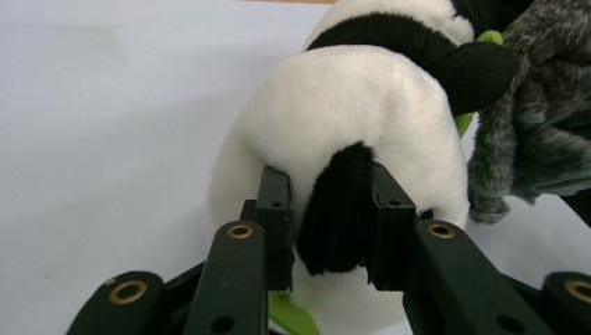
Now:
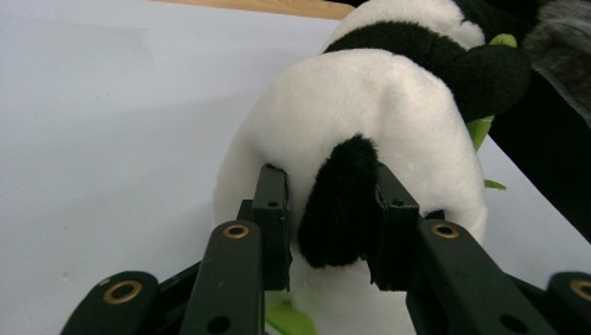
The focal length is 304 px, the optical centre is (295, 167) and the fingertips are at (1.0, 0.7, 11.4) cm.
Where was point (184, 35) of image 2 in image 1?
[160, 30]
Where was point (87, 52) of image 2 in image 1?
[60, 53]
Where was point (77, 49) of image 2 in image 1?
[50, 50]
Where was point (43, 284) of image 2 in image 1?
[24, 287]
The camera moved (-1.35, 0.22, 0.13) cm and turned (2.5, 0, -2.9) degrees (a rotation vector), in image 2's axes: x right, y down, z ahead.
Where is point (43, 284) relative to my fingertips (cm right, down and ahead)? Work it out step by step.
Match in image 1: (24, 287)
Lens distortion: small
Without the rotation = (24, 287) rotated by (-2.5, 0, 2.9) degrees = (13, 288)
Parallax in x = 13 - 43 = -30 px
Pixels from centre = 13 - 295 = -282 px
Depth = (focal length · move right - pixels from centre · move ahead) / parallax = (304 · (-1.35) - (-282) · 0.13) / (-30) = (-410.4 - (-36.66)) / (-30) = -373.74 / (-30) = 12.5 cm
Right of the camera = (x - centre x) · depth / focal length = (43 - 295) · 12.5 / 304 = -10.4 cm
Down from the camera = (y - centre y) · depth / focal length = (284 - 167) · 12.5 / 304 = 4.8 cm
Offset = (right, down, depth) - fingertips = (-10.4, 4.8, 12.5) - (1.0, 0.7, 11.4) = (-11.4, 4.1, 1.1) cm
Between the fingers? no
